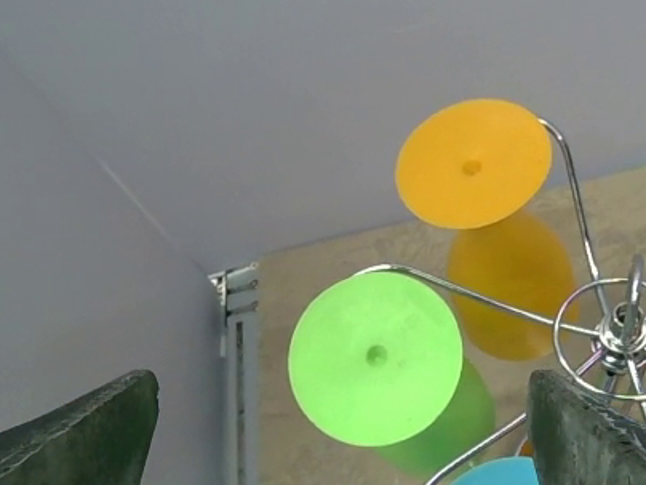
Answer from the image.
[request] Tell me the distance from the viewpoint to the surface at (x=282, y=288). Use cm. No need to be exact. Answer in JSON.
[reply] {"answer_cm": 72}
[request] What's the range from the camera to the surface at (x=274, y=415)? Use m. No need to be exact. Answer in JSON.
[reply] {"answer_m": 0.64}
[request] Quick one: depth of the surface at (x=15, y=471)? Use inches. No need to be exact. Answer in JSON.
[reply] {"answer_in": 4}
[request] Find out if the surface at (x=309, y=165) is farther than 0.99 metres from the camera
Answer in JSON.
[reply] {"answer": false}
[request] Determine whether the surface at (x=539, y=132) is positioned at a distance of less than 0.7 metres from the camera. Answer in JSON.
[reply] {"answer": true}
